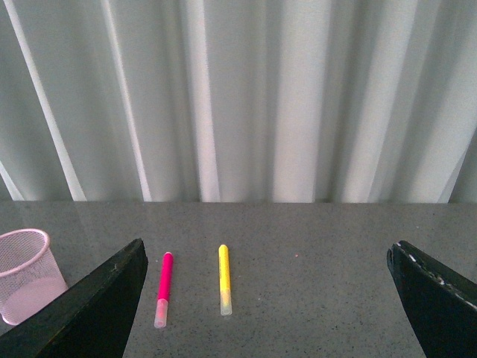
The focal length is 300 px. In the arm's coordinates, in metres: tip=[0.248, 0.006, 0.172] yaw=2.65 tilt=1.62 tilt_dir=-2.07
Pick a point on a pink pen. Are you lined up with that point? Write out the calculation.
Pink pen: pixel (166, 274)
Where the gripper would land if it went straight down: below the image
Gap right in the image ≈ -0.127 m
Gap up in the image ≈ 0.264 m
Image right, in the arm's axes = (cos(yaw), sin(yaw)) = (cos(2.65), sin(2.65)) = (-0.882, 0.472)
Image up, in the arm's axes = (-sin(yaw), cos(yaw)) = (-0.472, -0.882)
Move = gap right × image right + gap up × image up = -0.127 × (-0.882, 0.472) + 0.264 × (-0.472, -0.882) = (-0.013, -0.293) m
New position = tip + move = (0.248, 0.006) + (-0.013, -0.293) = (0.235, -0.287) m
Distance to move = √((-0.013)² + (-0.293)²) = 0.293 m
Lined up (within 0.02 m)? 0.293 ≥ 0.02, so no
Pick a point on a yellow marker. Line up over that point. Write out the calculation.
Yellow marker: pixel (224, 271)
Where the gripper would land if it went straight down: below the image
Gap right in the image ≈ -0.037 m
Gap up in the image ≈ 0.271 m
Image right, in the arm's axes = (cos(yaw), sin(yaw)) = (cos(2.65), sin(2.65)) = (-0.882, 0.472)
Image up, in the arm's axes = (-sin(yaw), cos(yaw)) = (-0.472, -0.882)
Move = gap right × image right + gap up × image up = -0.037 × (-0.882, 0.472) + 0.271 × (-0.472, -0.882) = (-0.095, -0.256) m
New position = tip + move = (0.248, 0.006) + (-0.095, -0.256) = (0.153, -0.250) m
Distance to move = √((-0.095)² + (-0.256)²) = 0.273 m
Lined up before moving (within 0.02 m)? 0.273 ≥ 0.02, so no
